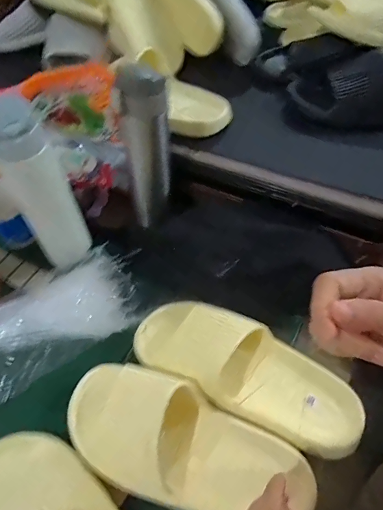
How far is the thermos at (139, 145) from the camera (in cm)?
49.3
